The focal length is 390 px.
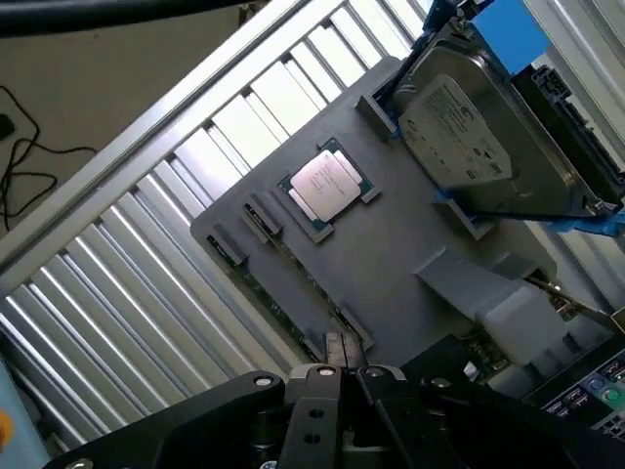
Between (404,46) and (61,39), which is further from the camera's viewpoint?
(61,39)

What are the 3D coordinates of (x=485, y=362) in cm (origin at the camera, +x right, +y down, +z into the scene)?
(11.0, 7.9, 24.2)

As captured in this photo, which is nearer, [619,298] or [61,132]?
[619,298]

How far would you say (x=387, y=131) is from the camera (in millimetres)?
264

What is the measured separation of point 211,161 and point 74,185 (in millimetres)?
111

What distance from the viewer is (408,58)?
0.637 feet

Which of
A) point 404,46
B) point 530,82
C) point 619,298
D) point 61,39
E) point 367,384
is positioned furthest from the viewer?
point 61,39

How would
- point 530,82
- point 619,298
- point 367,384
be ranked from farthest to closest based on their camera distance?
1. point 619,298
2. point 530,82
3. point 367,384

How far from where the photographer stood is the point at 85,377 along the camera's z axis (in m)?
0.33

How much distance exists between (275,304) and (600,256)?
0.873ft

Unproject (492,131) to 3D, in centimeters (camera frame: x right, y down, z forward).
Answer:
(8.2, -4.9, 17.2)

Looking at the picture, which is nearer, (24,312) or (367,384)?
(367,384)

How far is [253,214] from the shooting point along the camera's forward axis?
27.9 centimetres

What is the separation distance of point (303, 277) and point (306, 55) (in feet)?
0.56

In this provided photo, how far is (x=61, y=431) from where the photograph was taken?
0.33 meters

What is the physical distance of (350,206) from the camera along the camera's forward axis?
0.980ft

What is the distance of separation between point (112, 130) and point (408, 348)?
114.1cm

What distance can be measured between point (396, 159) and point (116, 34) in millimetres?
1157

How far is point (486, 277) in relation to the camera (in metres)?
0.21

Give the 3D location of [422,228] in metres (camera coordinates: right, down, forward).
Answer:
(0.086, -0.008, 0.300)

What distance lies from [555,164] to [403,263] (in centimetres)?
16.0

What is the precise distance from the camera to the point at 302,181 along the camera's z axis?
28.3cm

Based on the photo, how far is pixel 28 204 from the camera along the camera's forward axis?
3.869ft
